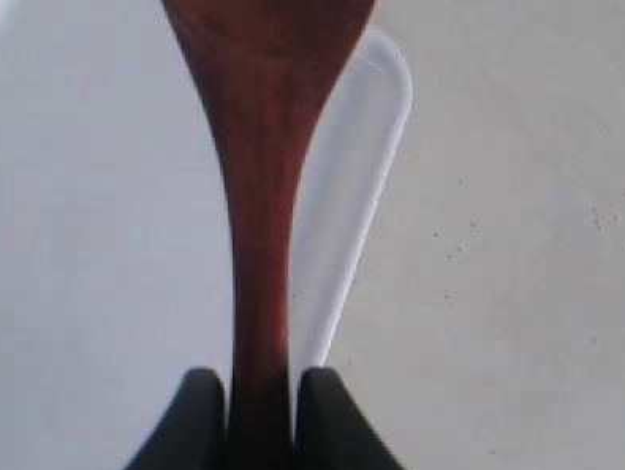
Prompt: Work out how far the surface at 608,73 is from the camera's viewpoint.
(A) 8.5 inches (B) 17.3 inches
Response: (B)

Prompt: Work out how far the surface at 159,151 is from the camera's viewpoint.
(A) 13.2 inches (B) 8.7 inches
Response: (A)

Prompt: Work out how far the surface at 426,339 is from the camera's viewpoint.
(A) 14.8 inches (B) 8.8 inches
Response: (A)

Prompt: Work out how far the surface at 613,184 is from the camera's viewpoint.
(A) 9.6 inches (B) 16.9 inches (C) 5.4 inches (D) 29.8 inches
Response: (B)

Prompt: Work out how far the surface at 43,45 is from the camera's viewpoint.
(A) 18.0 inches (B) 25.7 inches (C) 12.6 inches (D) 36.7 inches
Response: (C)

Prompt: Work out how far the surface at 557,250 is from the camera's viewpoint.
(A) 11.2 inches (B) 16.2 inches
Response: (B)

